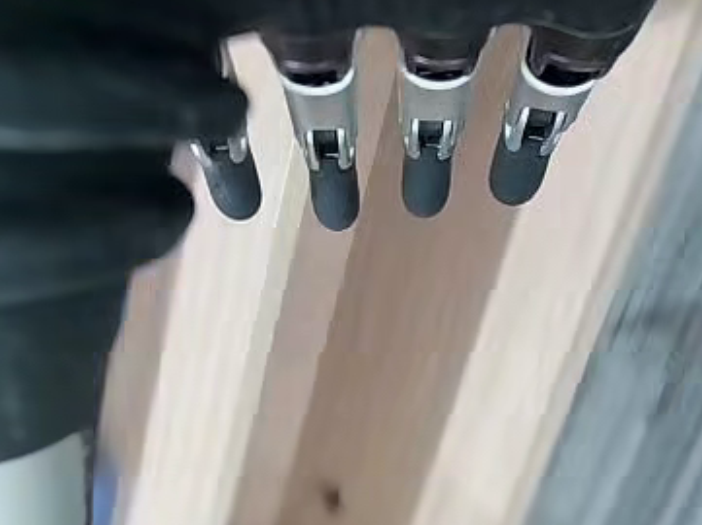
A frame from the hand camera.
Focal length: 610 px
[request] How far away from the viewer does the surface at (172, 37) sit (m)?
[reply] 0.053 m, roughly.
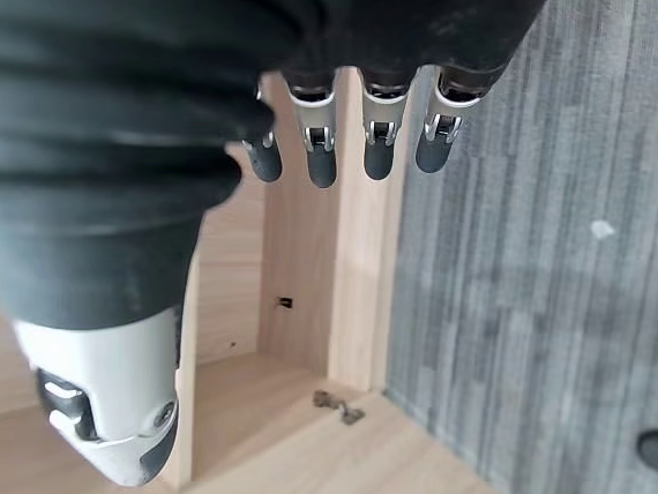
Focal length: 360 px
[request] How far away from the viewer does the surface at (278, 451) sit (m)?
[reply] 0.487 m, roughly.
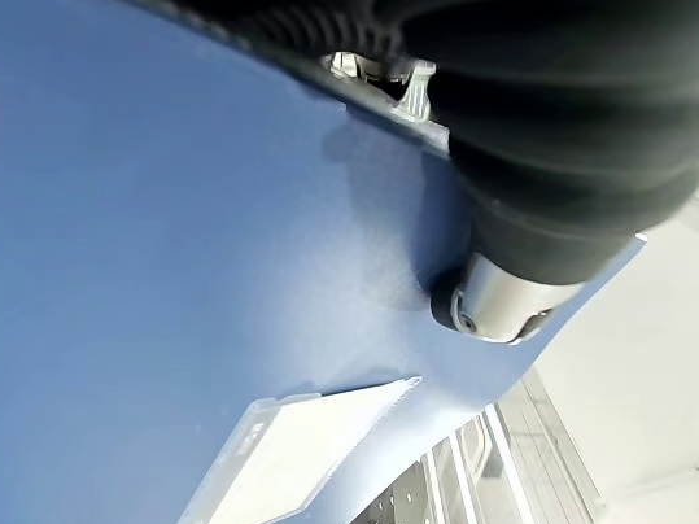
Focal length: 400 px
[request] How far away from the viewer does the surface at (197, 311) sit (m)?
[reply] 0.088 m, roughly.
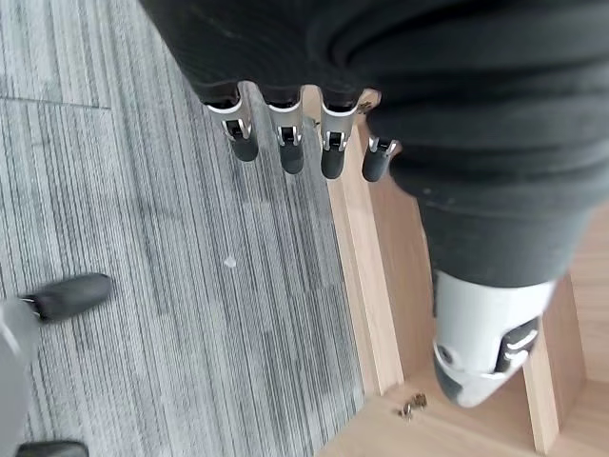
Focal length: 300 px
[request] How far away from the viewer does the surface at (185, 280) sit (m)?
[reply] 0.601 m, roughly.
